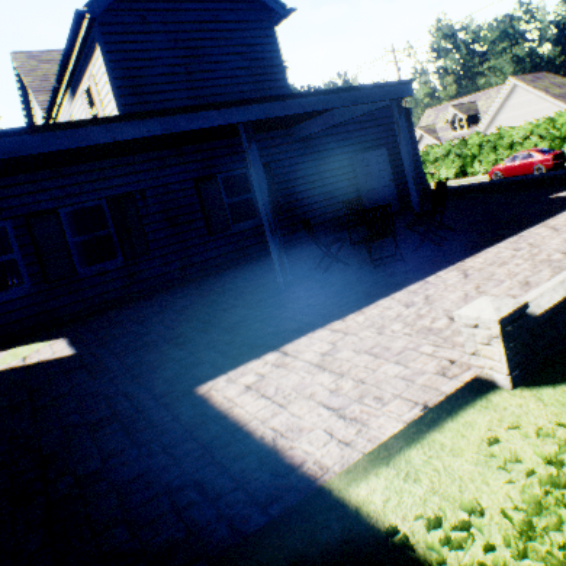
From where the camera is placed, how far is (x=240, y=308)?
27.0 feet

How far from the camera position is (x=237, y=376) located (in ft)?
17.5

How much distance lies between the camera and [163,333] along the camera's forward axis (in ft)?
26.4

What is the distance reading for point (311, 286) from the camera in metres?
8.41

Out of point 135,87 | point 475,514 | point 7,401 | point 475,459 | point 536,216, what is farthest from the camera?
point 135,87

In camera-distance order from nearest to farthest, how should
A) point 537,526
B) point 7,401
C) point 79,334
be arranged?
point 537,526
point 7,401
point 79,334

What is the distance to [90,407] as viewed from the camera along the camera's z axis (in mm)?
5692

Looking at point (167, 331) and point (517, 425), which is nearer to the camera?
point (517, 425)

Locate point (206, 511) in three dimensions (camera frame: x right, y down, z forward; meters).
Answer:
(-0.47, 1.45, 3.28)

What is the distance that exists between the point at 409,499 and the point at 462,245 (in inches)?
246

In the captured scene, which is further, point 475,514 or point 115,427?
point 115,427

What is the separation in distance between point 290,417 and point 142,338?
4.56 metres

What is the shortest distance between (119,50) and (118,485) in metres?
11.0

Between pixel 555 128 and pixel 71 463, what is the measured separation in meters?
34.1

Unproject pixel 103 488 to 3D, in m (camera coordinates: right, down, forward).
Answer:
(-1.34, 1.53, 3.94)

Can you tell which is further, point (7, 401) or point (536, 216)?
point (536, 216)

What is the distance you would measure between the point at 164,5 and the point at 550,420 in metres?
13.1

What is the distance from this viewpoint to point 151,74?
11.9m

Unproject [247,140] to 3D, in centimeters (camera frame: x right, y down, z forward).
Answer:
(-63, -262, 827)

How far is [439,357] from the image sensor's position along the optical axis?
4353 millimetres

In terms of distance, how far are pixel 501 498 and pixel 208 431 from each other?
2446mm

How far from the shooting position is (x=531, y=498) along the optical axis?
2.66 meters

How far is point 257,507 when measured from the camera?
3.16 metres
